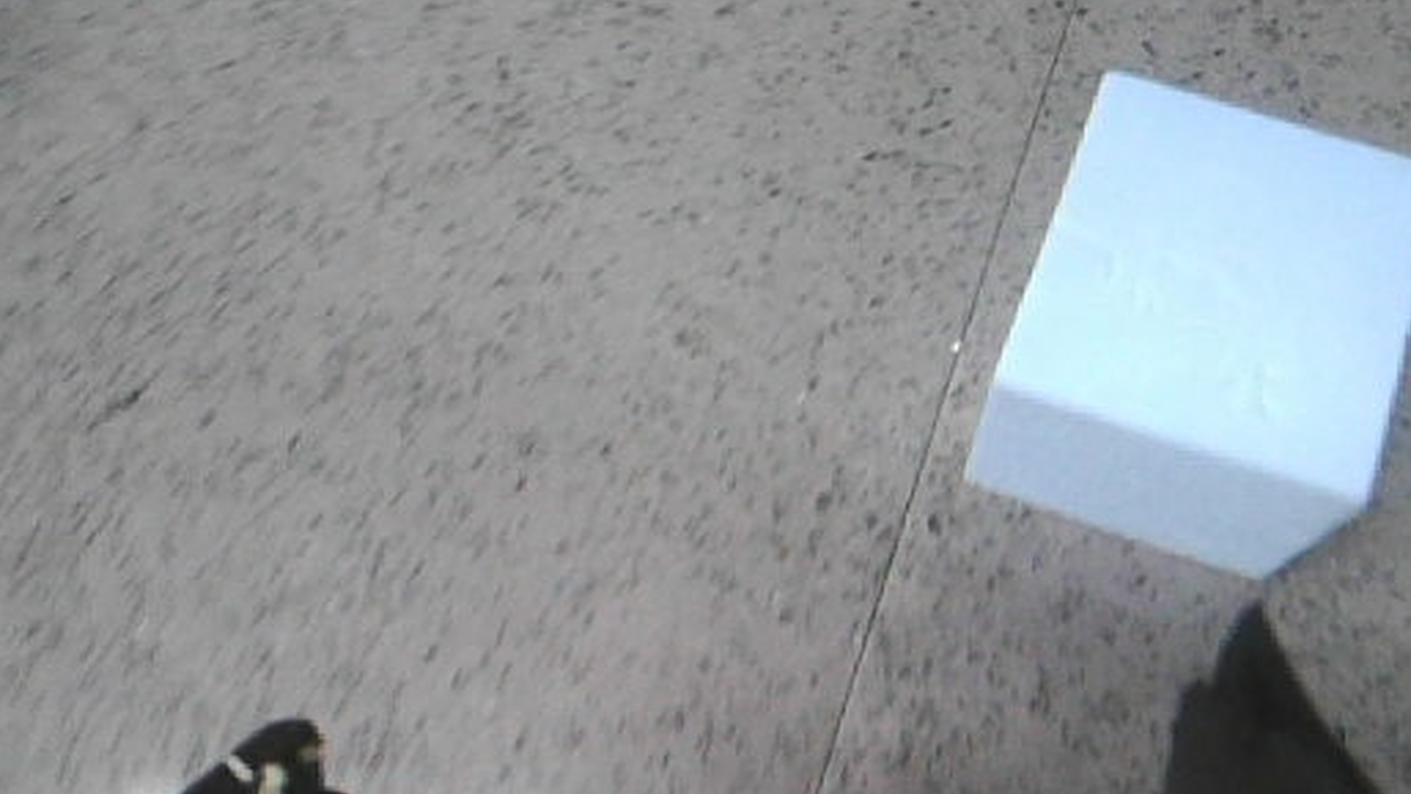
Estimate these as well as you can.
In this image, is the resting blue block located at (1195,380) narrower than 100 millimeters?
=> Yes
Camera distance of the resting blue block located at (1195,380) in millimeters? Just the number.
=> 216
